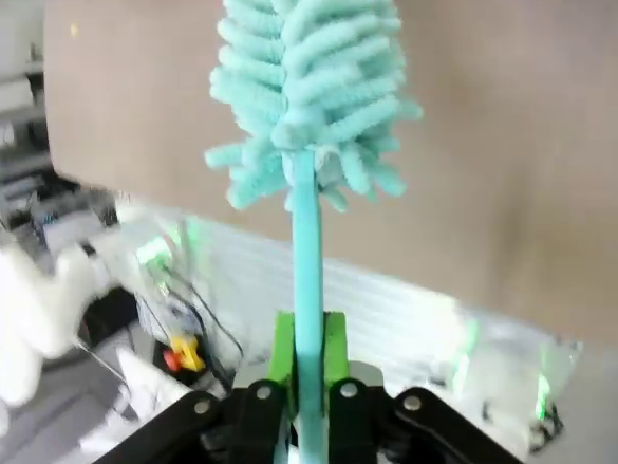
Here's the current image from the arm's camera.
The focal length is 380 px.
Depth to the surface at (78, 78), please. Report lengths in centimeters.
61.4 cm
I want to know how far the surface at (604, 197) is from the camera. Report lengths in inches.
11.6 in
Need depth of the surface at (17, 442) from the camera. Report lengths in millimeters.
2373 mm
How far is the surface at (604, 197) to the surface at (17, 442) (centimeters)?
413.0 cm
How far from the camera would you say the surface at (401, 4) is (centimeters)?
33.1 cm
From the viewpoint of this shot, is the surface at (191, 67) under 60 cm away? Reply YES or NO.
YES
